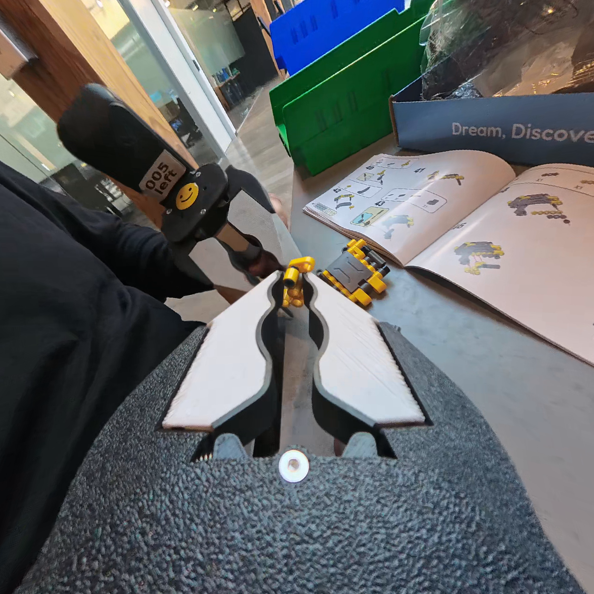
Question: Has the open instruction booklet located at (x=454, y=225) got more than 100 mm of space between it and the camera?
Options: No | Yes
Answer: Yes

Question: Pick the nearer of the flat yellow-and-black sub-assembly located at (x=354, y=275) and pixel (x=208, y=22).
Options: pixel (x=208, y=22) | the flat yellow-and-black sub-assembly located at (x=354, y=275)
Answer: the flat yellow-and-black sub-assembly located at (x=354, y=275)

Question: In this picture, how far from the camera is pixel (x=458, y=65)?
Options: 176 mm | 123 mm | 252 mm
Answer: 252 mm

Question: Give an estimate of the distance between the flat yellow-and-black sub-assembly located at (x=354, y=275) and the open instruction booklet located at (x=454, y=225).
Options: 57 mm | 96 mm
Answer: 96 mm

Question: What is the depth value of pixel (x=2, y=229)?
Options: 122 mm | 347 mm | 73 mm | 206 mm
Answer: 206 mm

Question: What's the z-distance of pixel (x=150, y=14) from the camera?
Options: 1610 mm | 3284 mm
Answer: 3284 mm

Question: Is pixel (x=541, y=324) farther from the camera than pixel (x=118, y=425)?
Options: No | Yes
Answer: Yes

Question: So how far away from us is pixel (x=384, y=350) in this picture?
Options: 85 mm | 41 mm
Answer: 85 mm

